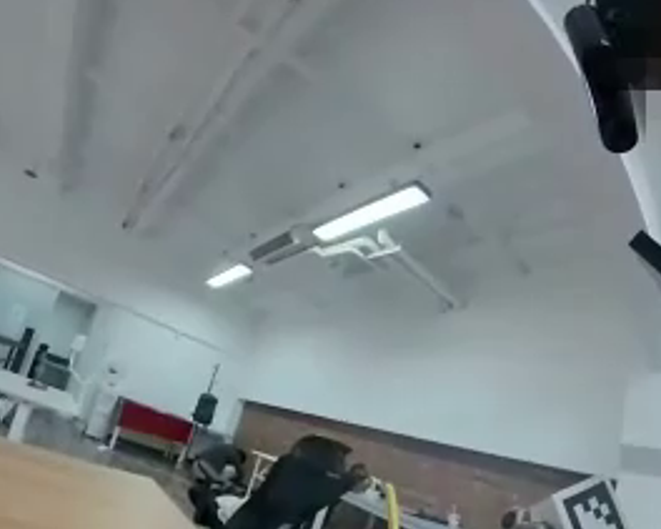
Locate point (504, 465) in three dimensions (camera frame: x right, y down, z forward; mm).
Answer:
(1556, 1553, 2931)

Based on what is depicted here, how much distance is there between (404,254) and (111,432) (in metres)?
4.377

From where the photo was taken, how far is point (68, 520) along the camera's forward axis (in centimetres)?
40.6

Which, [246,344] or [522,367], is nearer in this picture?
[522,367]

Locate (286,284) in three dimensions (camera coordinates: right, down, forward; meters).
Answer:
(-0.626, 0.282, 5.600)

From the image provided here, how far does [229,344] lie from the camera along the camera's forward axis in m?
5.726

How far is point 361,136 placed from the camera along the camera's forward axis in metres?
3.324

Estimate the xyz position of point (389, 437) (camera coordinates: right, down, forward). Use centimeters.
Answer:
(69.3, 175.5, 379.0)

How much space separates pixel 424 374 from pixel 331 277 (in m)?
1.774

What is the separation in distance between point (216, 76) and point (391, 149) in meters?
1.530

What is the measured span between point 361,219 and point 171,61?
2.050 meters

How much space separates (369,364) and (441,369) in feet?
3.081

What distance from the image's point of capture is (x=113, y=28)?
8.833 ft

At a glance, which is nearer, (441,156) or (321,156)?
(441,156)

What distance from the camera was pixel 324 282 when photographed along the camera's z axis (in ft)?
17.035

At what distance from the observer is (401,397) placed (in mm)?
3925

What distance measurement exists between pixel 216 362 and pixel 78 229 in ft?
9.939

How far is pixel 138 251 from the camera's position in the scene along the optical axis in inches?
211.96

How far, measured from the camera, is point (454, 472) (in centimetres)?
316.8

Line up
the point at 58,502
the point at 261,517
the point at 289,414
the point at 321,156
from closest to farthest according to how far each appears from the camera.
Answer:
the point at 58,502 < the point at 261,517 < the point at 321,156 < the point at 289,414

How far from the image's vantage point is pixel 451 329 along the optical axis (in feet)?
12.926

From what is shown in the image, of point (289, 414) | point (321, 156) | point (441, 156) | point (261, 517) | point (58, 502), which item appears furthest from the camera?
point (289, 414)

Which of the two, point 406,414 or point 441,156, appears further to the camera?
point 406,414
